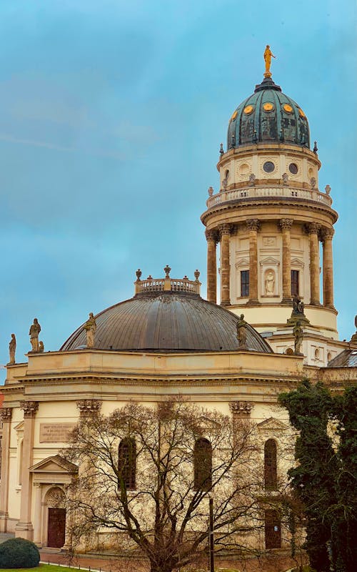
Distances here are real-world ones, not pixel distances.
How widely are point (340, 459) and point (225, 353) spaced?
12791mm

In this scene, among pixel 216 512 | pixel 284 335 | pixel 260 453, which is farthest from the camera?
pixel 284 335

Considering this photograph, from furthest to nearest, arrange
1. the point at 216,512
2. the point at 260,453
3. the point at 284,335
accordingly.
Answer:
the point at 284,335, the point at 260,453, the point at 216,512

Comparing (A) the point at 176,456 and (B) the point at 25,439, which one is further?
(B) the point at 25,439

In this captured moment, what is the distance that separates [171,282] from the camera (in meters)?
62.1

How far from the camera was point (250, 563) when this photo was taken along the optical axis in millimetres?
47906

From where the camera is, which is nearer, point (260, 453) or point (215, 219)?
point (260, 453)

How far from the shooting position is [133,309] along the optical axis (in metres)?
59.7

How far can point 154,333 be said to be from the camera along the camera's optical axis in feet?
187

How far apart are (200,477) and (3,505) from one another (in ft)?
73.6

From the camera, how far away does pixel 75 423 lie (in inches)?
2093

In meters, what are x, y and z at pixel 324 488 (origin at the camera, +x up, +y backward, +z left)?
(-9.31, -42.75, -6.72)

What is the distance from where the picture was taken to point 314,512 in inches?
1688

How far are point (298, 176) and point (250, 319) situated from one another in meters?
13.3

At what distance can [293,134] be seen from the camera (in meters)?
78.8

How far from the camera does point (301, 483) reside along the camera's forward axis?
44.5 m

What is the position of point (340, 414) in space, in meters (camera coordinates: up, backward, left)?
(-5.97, -43.28, -7.56)

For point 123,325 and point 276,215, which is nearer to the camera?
point 123,325

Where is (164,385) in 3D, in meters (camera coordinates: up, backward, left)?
(-5.80, -54.16, 0.81)

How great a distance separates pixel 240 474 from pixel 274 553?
771cm

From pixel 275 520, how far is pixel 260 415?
386 inches

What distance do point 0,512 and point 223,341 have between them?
61.0 feet

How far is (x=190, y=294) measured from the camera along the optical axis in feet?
204
